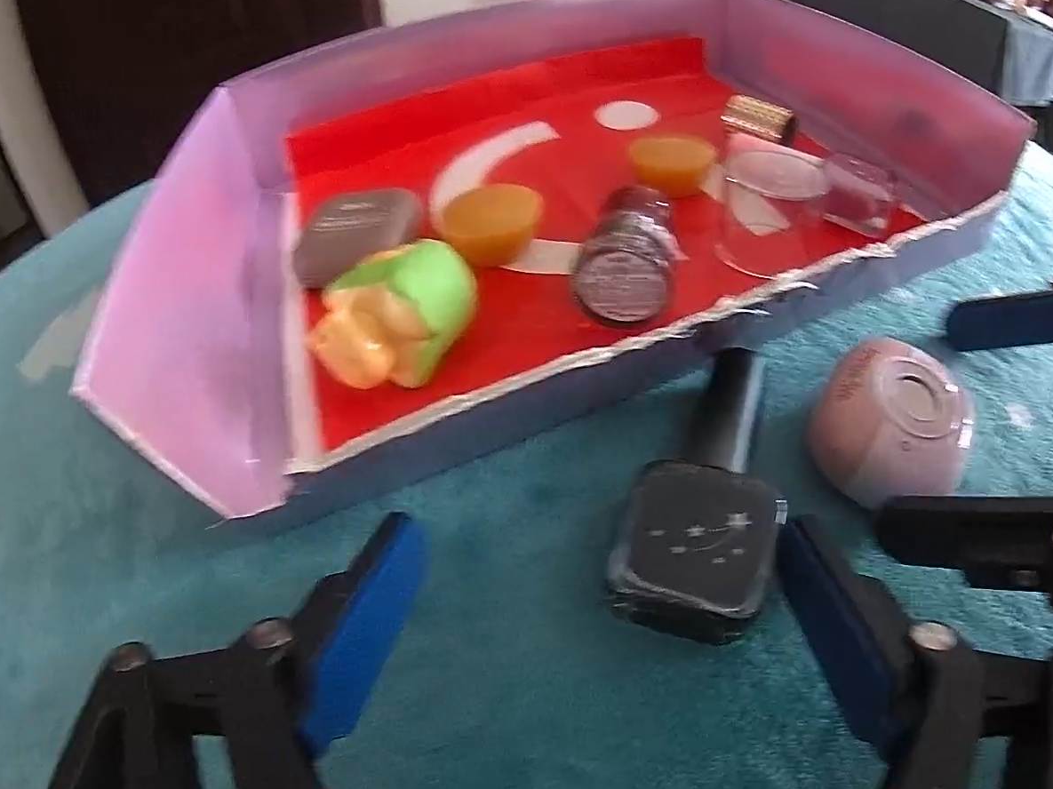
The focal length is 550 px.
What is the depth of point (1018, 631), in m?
0.100
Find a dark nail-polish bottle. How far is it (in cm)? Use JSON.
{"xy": [696, 561], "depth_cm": 10.4}
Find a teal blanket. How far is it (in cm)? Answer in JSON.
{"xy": [513, 787], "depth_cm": 8.8}
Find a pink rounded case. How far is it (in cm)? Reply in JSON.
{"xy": [890, 426], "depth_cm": 11.7}
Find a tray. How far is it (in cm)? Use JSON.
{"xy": [186, 306], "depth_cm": 12.8}
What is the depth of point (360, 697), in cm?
7.3
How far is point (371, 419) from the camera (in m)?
0.145
